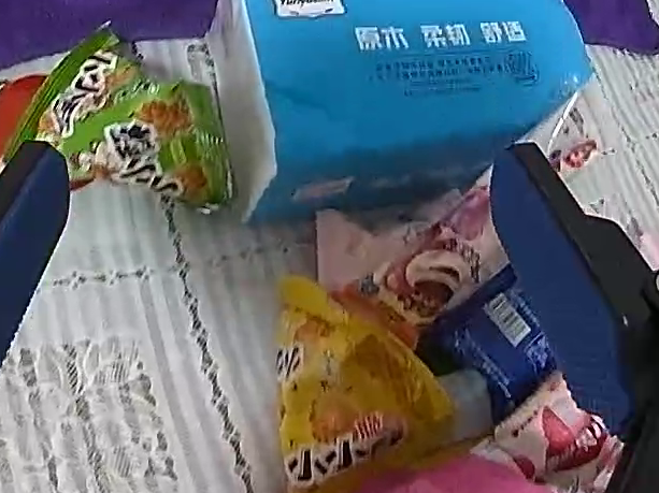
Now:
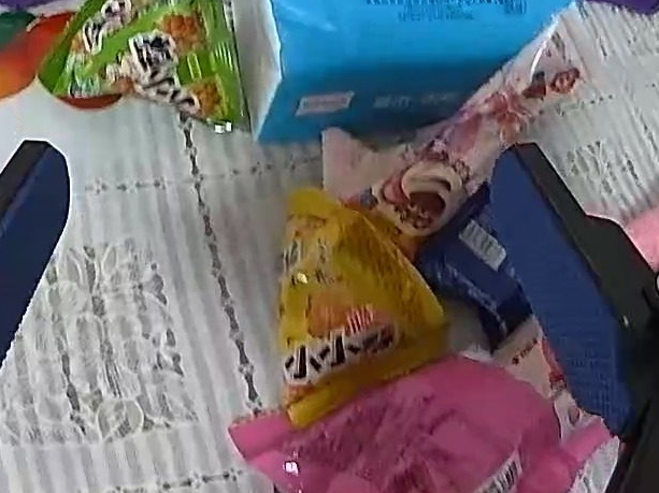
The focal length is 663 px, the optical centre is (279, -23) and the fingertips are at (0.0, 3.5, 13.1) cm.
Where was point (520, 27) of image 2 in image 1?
[533, 97]
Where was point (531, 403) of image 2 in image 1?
out of view
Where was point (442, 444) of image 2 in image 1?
out of view
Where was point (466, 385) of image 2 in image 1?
[481, 491]
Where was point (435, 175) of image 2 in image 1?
[442, 264]
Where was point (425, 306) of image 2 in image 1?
[433, 402]
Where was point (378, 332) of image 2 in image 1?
[388, 435]
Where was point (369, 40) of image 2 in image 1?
[370, 117]
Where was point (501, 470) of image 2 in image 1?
out of view
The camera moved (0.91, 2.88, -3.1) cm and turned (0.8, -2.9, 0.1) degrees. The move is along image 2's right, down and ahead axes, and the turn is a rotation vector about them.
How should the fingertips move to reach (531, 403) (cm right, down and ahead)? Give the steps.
Same point in image 1: out of view, so can't triangulate
Depth ≈ 15.9 cm
Right of the camera ≈ 7.6 cm
Down from the camera ≈ 12.8 cm
From the fingertips = (right, down, depth) − fingertips = (7.6, 12.8, 15.9) − (0.0, 3.5, 13.1) = (7.6, 9.3, 2.8) cm
If I closed now, would that point be between the fingertips? no
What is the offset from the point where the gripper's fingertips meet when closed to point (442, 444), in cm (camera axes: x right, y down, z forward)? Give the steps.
Same point in image 1: out of view, so can't triangulate
Depth ≈ 15.4 cm
Right of the camera ≈ 4.7 cm
Down from the camera ≈ 13.6 cm
From the fingertips = (right, down, depth) − fingertips = (4.7, 13.6, 15.4) − (0.0, 3.5, 13.1) = (4.7, 10.1, 2.3) cm
If I closed now, would that point be between the fingertips? no
